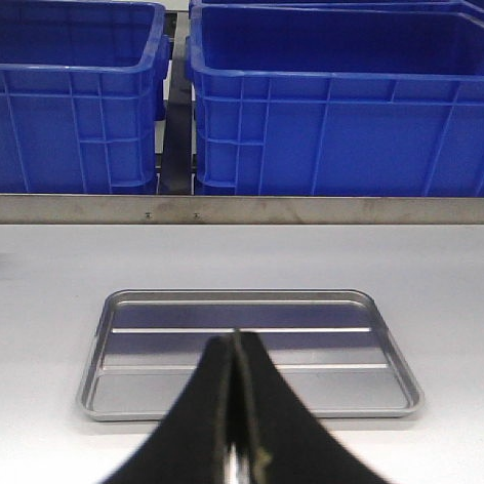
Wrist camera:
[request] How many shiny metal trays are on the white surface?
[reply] There is one metal tray.
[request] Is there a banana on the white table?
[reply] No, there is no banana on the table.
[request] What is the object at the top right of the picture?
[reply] A blue plastic crate.
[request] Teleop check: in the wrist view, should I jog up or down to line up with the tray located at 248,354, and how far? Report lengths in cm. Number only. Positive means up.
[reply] 1.3
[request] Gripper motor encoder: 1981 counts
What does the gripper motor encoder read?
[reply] The gripper motor encoder reads 1981 counts.
